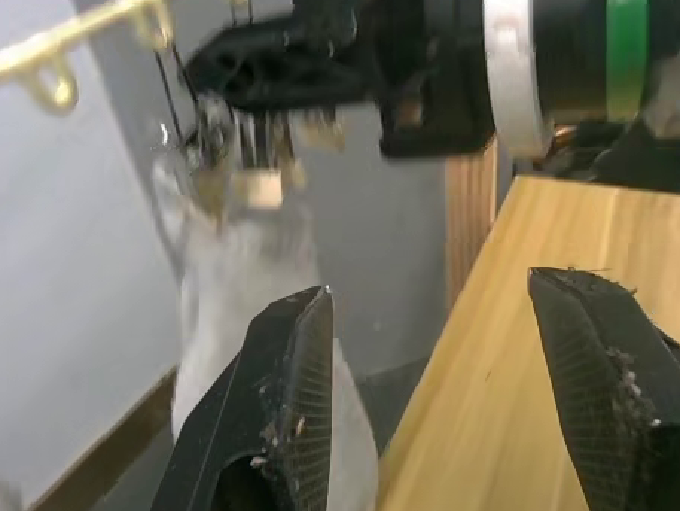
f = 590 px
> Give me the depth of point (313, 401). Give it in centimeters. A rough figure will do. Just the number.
8
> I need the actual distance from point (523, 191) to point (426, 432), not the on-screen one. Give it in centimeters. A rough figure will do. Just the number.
28
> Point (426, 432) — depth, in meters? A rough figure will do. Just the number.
0.33
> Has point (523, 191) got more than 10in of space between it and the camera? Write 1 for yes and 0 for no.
1
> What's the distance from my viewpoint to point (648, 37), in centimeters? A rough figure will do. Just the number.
12
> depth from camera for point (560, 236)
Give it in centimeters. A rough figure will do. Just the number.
47
